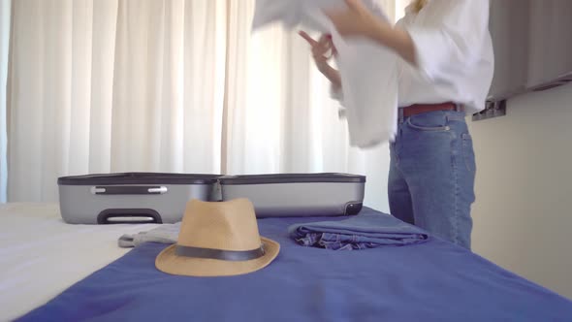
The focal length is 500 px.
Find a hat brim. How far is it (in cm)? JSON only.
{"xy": [213, 265], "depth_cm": 109.5}
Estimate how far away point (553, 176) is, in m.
2.16
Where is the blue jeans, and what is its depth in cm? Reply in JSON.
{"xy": [433, 175], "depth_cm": 171.2}
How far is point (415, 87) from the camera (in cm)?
176.5
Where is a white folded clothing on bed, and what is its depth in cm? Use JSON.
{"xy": [151, 236], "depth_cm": 132.1}
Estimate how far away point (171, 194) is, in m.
1.66
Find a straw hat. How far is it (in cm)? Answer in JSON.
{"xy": [218, 241], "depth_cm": 113.6}
